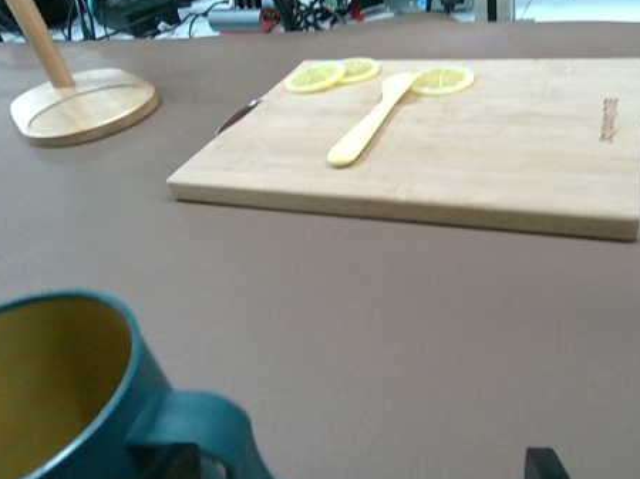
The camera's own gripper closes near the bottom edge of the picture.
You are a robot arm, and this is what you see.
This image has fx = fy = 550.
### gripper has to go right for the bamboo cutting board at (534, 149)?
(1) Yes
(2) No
(1) Yes

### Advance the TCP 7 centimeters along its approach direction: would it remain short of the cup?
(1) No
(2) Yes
(1) No

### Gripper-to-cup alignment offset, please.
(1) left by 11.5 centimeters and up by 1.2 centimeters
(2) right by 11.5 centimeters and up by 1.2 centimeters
(1) left by 11.5 centimeters and up by 1.2 centimeters

